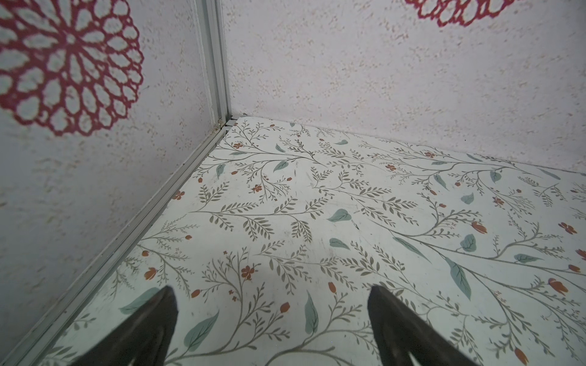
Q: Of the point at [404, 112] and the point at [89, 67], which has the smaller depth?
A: point at [89, 67]
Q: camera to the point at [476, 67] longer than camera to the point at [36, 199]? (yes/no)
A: Yes
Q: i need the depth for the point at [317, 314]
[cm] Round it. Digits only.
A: 19
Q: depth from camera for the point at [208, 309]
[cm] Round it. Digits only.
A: 19
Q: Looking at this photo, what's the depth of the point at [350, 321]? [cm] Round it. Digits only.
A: 18
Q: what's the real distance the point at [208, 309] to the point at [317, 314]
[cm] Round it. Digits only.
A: 10
